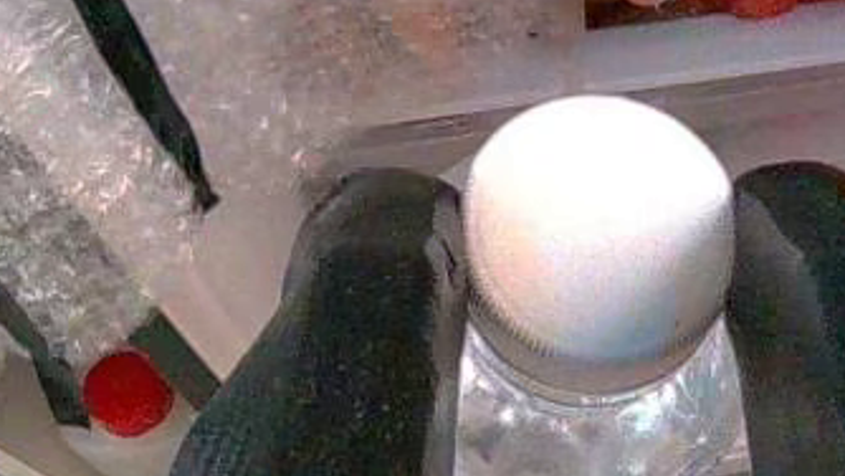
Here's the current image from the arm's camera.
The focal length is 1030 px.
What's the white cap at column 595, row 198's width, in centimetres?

Around 2.4 centimeters

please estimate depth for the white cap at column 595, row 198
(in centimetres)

Around 9.4 centimeters

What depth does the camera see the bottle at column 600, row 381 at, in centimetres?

Around 9.4 centimeters

